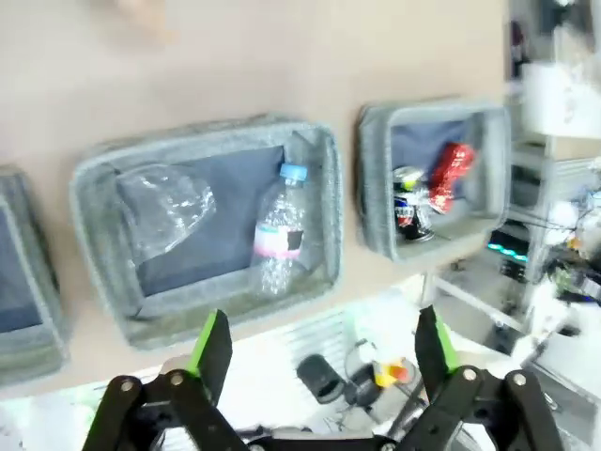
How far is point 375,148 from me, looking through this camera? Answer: About 43.3 cm
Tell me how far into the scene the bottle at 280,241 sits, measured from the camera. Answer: About 40.8 cm
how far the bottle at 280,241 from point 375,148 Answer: About 17.3 cm
